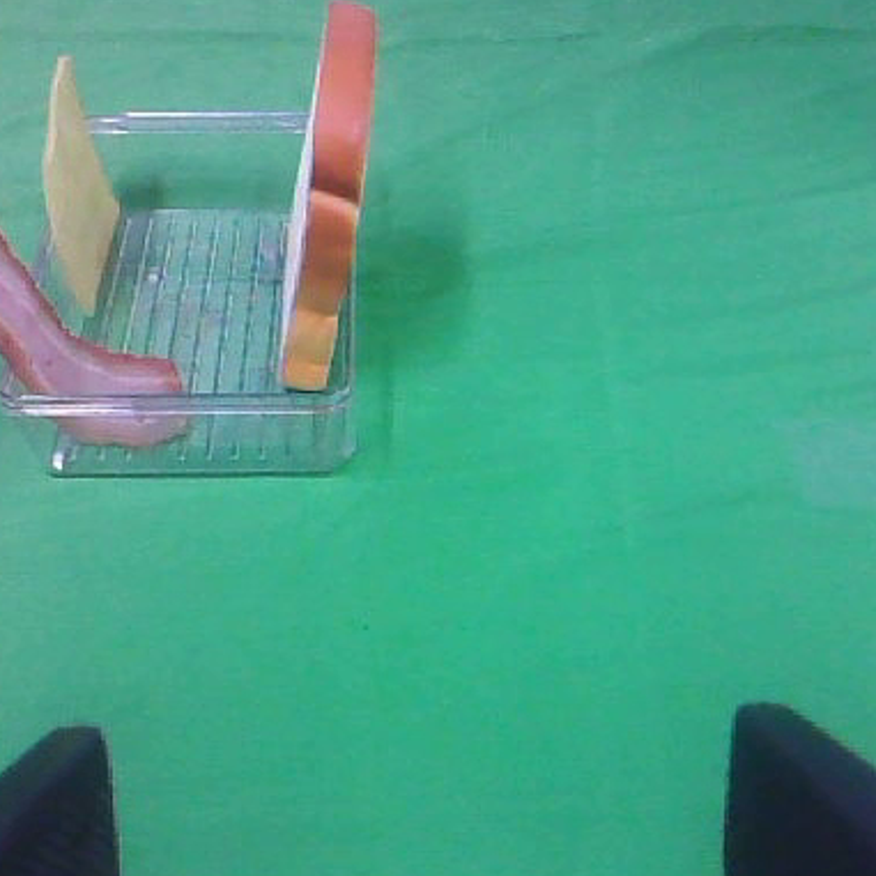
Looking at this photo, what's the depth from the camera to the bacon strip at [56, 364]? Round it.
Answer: ~45 cm
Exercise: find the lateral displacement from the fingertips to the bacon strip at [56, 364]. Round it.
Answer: left 13 cm
